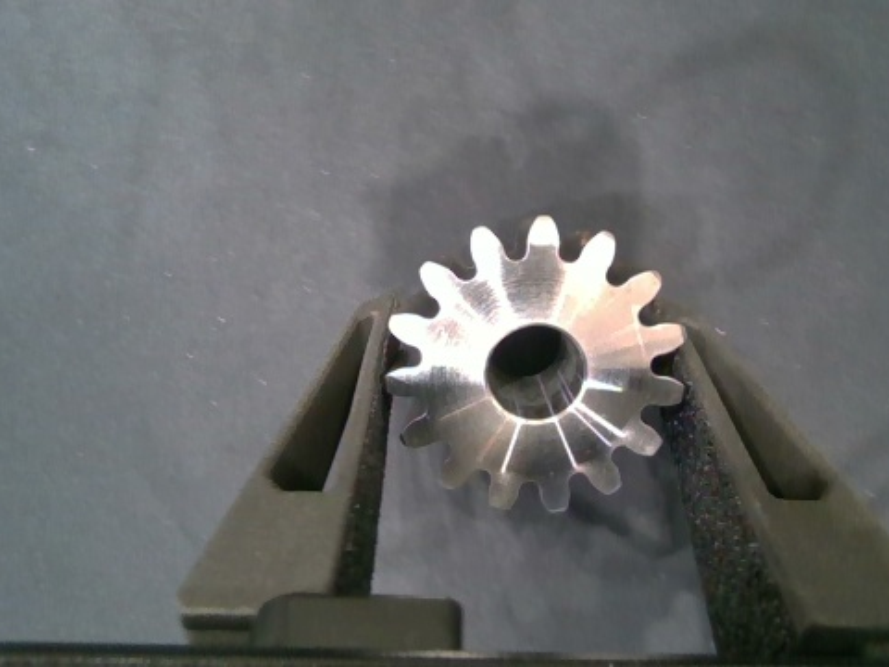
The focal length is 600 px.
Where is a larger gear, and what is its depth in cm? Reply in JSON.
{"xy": [532, 380], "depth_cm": 12.2}
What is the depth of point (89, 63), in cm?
13.2
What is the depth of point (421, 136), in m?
0.134
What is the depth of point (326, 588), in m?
0.065
